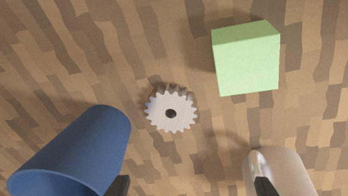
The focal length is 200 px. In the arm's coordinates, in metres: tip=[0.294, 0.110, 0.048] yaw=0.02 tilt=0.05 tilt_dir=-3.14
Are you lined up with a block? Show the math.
Block: pixel (246, 58)
Spot straight below the gripper: (199, 78)
Gap right in the image ≈ 0.032 m
Gap up in the image ≈ 0.038 m
Image right, in the arm's axes = (cos(yaw), sin(yaw)) = (cos(0.02), sin(0.02)) = (1.000, 0.020)
Image up, in the arm's axes = (-sin(yaw), cos(yaw)) = (-0.020, 1.000)
Move = gap right × image right + gap up × image up = 0.032 × (1.000, 0.020) + 0.038 × (-0.020, 1.000) = (0.031, 0.039) m
Goal = tip + move = (0.294, 0.110) + (0.031, 0.039) = (0.325, 0.149) m
Length of the move = √(0.031² + 0.039²) = 0.050 m
Lined up (within 0.02 m)? 0.050 ≥ 0.02, so no
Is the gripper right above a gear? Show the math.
Gear: pixel (171, 101)
Spot straight below the gripper: (199, 78)
Gap right in the image ≈ -0.025 m
Gap up in the image ≈ -0.017 m
Image right, in the arm's axes = (cos(yaw), sin(yaw)) = (cos(0.02), sin(0.02)) = (1.000, 0.020)
Image up, in the arm's axes = (-sin(yaw), cos(yaw)) = (-0.020, 1.000)
Move = gap right × image right + gap up × image up = -0.025 × (1.000, 0.020) + (-0.017) × (-0.020, 1.000) = (-0.025, -0.018) m
Goal = tip + move = (0.294, 0.110) + (-0.025, -0.018) = (0.269, 0.092) m
Length of the move = √((-0.025)² + (-0.018)²) = 0.031 m
Lined up (within 0.02 m)? 0.031 ≥ 0.02, so no
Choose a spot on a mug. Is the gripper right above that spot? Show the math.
Mug: pixel (291, 192)
Spot straight below the gripper: (199, 78)
Gap right in the image ≈ 0.091 m
Gap up in the image ≈ -0.085 m
Image right, in the arm's axes = (cos(yaw), sin(yaw)) = (cos(0.02), sin(0.02)) = (1.000, 0.020)
Image up, in the arm's axes = (-sin(yaw), cos(yaw)) = (-0.020, 1.000)
Move = gap right × image right + gap up × image up = 0.091 × (1.000, 0.020) + (-0.085) × (-0.020, 1.000) = (0.093, -0.083) m
Goal = tip + move = (0.294, 0.110) + (0.093, -0.083) = (0.387, 0.027) m
Length of the move = √(0.093² + (-0.083)²) = 0.125 m
Lined up (within 0.02 m)? 0.125 ≥ 0.02, so no
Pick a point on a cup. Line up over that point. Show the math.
Cup: pixel (76, 159)
Spot straight below the gripper: (199, 78)
Gap right in the image ≈ -0.089 m
Gap up in the image ≈ -0.029 m
Image right, in the arm's axes = (cos(yaw), sin(yaw)) = (cos(0.02), sin(0.02)) = (1.000, 0.020)
Image up, in the arm's axes = (-sin(yaw), cos(yaw)) = (-0.020, 1.000)
Move = gap right × image right + gap up × image up = -0.089 × (1.000, 0.020) + (-0.029) × (-0.020, 1.000) = (-0.088, -0.031) m
Goal = tip + move = (0.294, 0.110) + (-0.088, -0.031) = (0.206, 0.079) m
Length of the move = √((-0.088)² + (-0.031)²) = 0.093 m
Lined up to begin with (within 0.02 m)? 0.093 ≥ 0.02, so no
